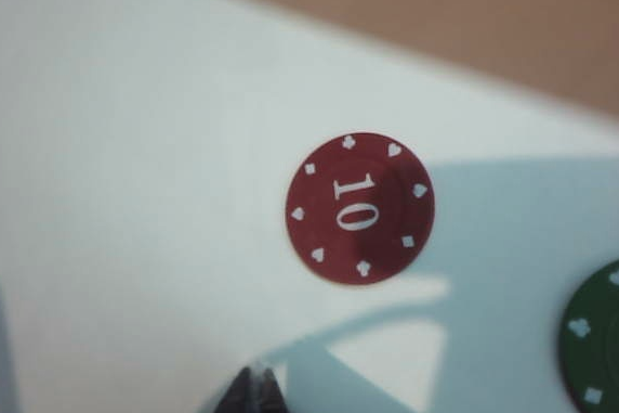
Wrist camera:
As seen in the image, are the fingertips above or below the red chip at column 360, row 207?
below
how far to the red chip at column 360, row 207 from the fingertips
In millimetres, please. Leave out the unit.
47
